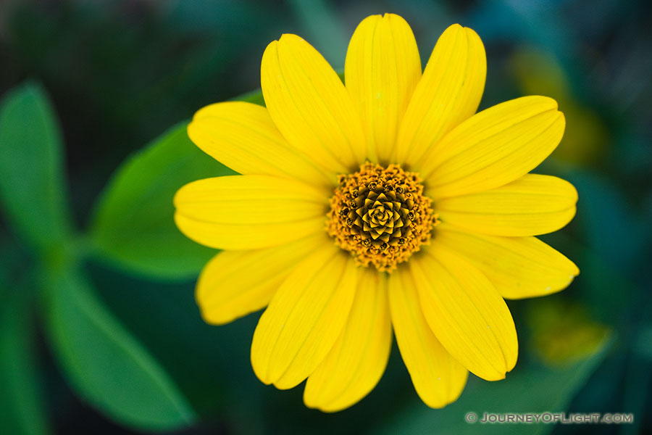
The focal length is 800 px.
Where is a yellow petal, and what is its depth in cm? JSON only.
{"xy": [248, 212], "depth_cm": 12.6}
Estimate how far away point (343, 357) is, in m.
0.133
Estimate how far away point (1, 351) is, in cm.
17.5
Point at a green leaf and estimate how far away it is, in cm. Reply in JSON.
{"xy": [108, 359], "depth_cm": 15.8}
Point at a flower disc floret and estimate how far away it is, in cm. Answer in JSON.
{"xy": [380, 215], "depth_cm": 13.3}
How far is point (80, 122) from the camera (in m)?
0.215
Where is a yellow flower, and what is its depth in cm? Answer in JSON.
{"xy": [377, 214], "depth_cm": 13.3}
